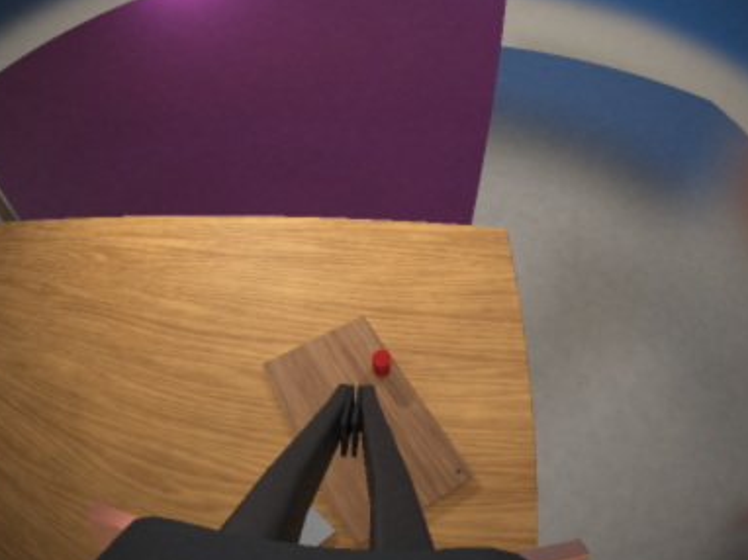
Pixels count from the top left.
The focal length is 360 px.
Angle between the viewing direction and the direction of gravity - 39 deg
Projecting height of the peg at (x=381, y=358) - 0.021 meters
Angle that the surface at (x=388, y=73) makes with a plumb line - 0 deg
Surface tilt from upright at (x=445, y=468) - 89 deg
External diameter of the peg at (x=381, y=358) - 0.016 meters
